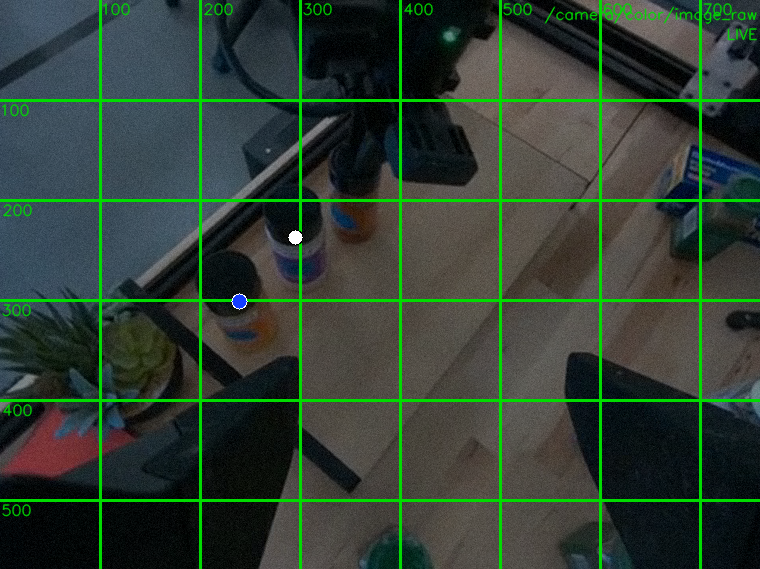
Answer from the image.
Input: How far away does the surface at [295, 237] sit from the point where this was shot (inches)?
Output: 15.5
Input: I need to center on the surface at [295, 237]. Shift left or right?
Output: left
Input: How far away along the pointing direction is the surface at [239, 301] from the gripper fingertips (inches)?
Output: 9.6
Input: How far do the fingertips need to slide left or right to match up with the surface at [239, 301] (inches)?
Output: left: 4.4
